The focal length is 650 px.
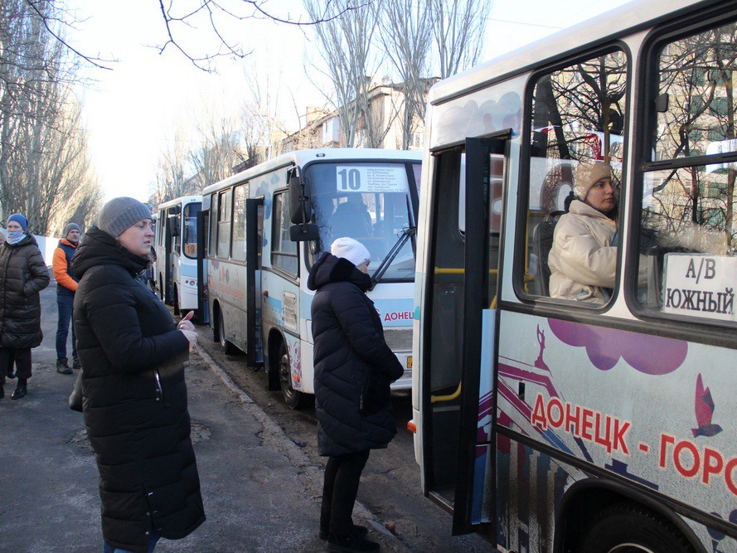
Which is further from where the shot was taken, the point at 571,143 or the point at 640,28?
the point at 571,143

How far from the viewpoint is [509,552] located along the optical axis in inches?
125

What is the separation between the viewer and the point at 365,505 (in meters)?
4.72

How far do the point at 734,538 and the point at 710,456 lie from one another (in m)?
0.26

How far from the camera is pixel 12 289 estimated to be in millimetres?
6924

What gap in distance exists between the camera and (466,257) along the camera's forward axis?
3.26 m

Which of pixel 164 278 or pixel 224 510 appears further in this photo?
pixel 164 278

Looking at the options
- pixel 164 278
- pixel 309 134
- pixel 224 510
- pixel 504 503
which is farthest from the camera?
pixel 309 134

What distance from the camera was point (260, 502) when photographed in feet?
14.8

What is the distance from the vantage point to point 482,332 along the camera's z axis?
3.24 m

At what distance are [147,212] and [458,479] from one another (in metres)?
2.02

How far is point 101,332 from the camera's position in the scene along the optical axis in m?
2.62

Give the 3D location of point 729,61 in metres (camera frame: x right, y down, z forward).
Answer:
(1.24, -0.74, 2.21)

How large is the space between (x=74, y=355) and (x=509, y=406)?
21.4ft

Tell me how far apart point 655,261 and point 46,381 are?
7.76 m

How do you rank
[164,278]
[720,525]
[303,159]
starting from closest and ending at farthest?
[720,525], [303,159], [164,278]

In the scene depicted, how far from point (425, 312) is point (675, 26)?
6.81 ft

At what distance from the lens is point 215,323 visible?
36.6 feet

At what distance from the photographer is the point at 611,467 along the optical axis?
8.25 feet

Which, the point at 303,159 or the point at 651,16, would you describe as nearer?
the point at 651,16

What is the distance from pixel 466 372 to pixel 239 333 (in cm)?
640

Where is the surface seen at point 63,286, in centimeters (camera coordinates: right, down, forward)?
(-394, 13, 843)

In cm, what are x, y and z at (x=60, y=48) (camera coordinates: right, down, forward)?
(-412, -304, 872)
